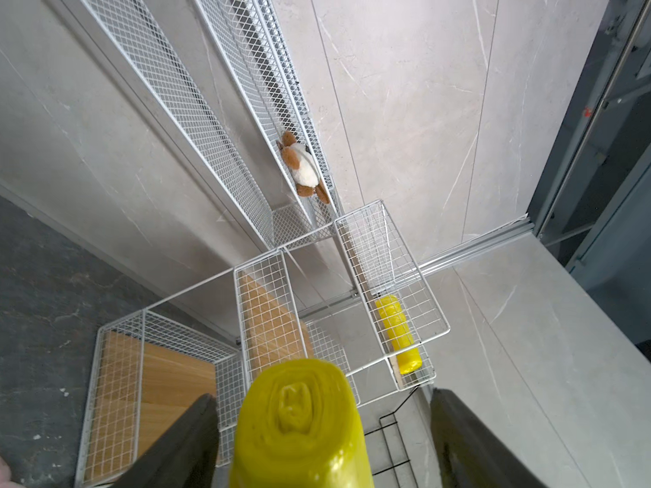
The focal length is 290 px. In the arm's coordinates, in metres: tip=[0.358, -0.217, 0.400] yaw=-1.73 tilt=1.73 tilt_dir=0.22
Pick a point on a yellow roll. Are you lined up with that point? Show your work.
Yellow roll: pixel (299, 472)
Where the gripper would land if it went straight down: left of the image
Offset right in the image ~ -0.003 m
Offset up in the image ~ -0.024 m
Image right, in the arm's axes = (cos(yaw), sin(yaw)) = (cos(-1.73), sin(-1.73)) = (-0.159, -0.987)
Image up, in the arm's axes = (-sin(yaw), cos(yaw)) = (0.987, -0.159)
Move = offset right * image right + offset up * image up = -0.003 * (-0.159, -0.987) + (-0.024) * (0.987, -0.159) = (-0.023, 0.007) m
New position = tip + move = (0.358, -0.217) + (-0.023, 0.007) = (0.335, -0.210) m
Distance to move = sqrt((-0.023)**2 + 0.007**2) = 0.024 m
Lined up (within 0.02 m)? 0.024 >= 0.02, so no
